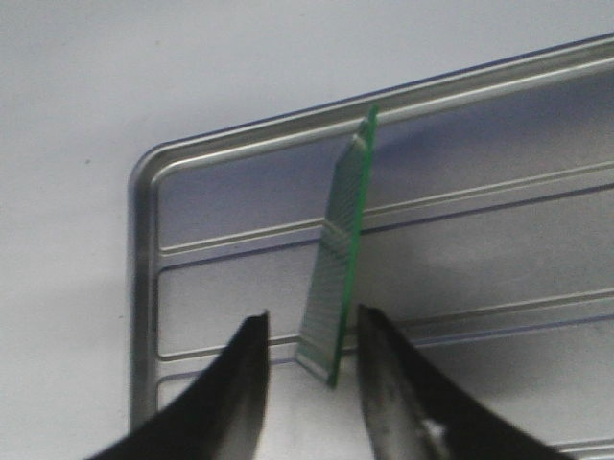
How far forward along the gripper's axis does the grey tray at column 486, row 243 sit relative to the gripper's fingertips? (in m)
0.063 meters
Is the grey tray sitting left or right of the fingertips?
right
